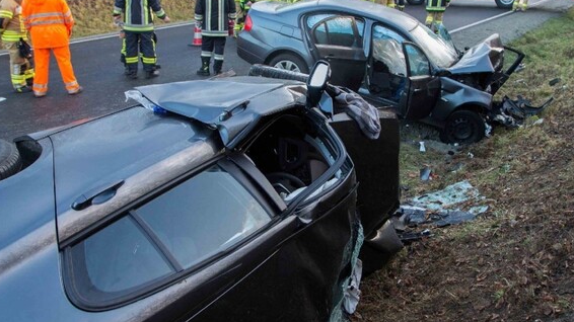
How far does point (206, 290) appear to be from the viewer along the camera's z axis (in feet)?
7.49

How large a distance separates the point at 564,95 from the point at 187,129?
6989 millimetres

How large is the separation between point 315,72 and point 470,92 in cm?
412

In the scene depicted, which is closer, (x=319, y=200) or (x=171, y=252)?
(x=171, y=252)

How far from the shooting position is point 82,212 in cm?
223

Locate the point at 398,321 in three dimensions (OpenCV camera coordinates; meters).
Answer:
(0.72, 1.03, 3.90)

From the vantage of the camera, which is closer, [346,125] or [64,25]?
[346,125]

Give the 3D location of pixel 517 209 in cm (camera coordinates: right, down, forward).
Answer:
(190, 40, 491)

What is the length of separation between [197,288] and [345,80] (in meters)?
5.36

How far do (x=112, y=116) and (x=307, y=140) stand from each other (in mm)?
1095

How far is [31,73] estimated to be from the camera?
908 cm

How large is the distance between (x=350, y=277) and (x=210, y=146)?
1407 millimetres

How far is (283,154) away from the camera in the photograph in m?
3.65

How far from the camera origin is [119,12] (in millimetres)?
9263

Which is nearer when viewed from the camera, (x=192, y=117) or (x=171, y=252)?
(x=171, y=252)

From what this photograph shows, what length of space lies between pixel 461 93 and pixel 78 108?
4.89 meters

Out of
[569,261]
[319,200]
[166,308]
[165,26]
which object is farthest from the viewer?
[165,26]

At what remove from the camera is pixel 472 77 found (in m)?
7.34

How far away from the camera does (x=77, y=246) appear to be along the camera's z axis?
7.06 ft

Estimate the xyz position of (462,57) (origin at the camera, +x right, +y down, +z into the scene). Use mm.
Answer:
(2282, -1348, 7737)

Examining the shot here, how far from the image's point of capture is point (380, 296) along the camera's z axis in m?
4.19

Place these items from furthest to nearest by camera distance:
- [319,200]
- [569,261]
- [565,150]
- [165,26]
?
1. [165,26]
2. [565,150]
3. [569,261]
4. [319,200]

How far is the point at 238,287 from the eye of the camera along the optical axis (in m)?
2.41
